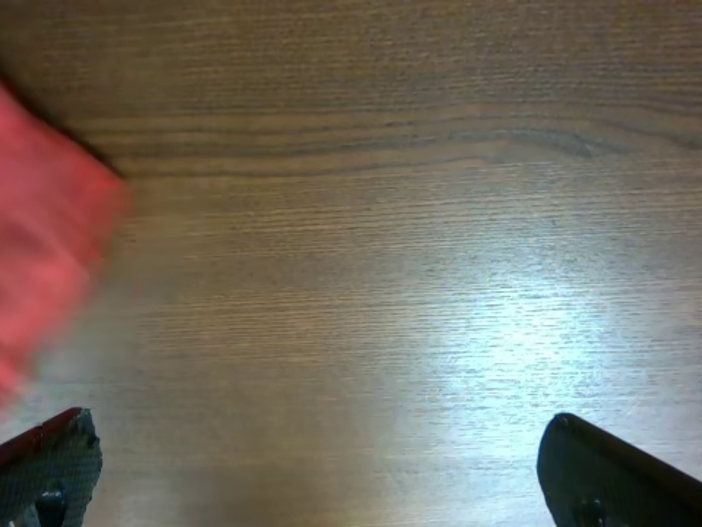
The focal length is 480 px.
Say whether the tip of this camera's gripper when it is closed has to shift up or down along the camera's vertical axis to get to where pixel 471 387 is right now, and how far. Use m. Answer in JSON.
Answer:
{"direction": "down", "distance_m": 0.037}

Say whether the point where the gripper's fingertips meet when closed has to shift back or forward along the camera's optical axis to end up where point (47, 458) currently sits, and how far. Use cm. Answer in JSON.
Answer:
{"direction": "back", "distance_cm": 2.1}

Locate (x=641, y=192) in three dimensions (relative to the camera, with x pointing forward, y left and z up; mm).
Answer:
(243, -143, 35)

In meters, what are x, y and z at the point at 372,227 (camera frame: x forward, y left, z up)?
(0.240, -0.010, 0.018)

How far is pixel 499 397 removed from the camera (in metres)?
0.286

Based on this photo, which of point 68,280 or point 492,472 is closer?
point 68,280

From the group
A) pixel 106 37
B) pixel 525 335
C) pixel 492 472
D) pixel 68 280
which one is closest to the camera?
pixel 106 37

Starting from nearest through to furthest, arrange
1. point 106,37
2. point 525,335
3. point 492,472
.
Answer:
point 106,37, point 525,335, point 492,472

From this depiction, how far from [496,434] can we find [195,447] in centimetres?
18.5

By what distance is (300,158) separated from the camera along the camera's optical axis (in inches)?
8.85

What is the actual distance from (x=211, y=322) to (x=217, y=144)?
96 mm

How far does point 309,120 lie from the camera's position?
21.8 centimetres

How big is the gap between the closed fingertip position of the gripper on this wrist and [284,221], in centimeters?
15.4

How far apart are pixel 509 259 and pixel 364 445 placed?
0.467 feet

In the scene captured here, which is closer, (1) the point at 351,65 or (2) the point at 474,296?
(1) the point at 351,65

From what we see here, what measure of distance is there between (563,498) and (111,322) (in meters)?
0.234

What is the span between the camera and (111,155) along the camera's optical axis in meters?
0.217

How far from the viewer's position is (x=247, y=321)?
255mm

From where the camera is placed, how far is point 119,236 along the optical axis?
232mm

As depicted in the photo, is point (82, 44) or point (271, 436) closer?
point (82, 44)

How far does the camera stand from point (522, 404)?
289 mm

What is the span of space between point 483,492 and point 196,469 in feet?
0.610

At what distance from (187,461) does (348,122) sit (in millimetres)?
227

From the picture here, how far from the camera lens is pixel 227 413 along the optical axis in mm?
278

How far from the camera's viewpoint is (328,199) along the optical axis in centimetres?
23.3

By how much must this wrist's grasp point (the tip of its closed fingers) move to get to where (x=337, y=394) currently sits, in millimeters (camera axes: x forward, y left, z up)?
(183, 2, -42)

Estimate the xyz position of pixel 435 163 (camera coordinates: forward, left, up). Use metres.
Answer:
(0.230, -0.040, 0.048)
